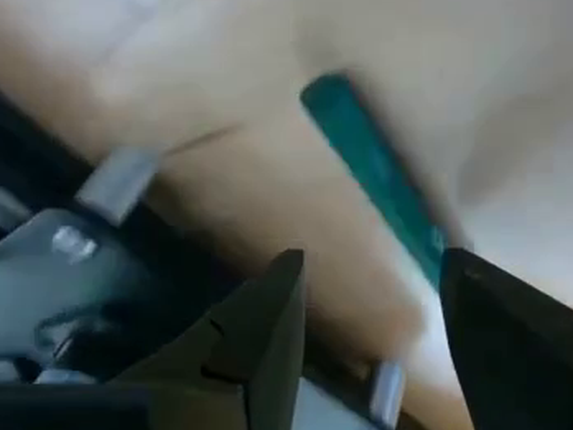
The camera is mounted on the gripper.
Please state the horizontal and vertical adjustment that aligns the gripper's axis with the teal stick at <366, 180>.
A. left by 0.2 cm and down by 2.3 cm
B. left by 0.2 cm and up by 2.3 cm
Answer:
B.
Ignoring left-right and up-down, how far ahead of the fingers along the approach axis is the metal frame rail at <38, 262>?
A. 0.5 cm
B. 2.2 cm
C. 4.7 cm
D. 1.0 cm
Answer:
B.
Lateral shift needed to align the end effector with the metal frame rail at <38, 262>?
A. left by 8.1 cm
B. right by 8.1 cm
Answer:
A.
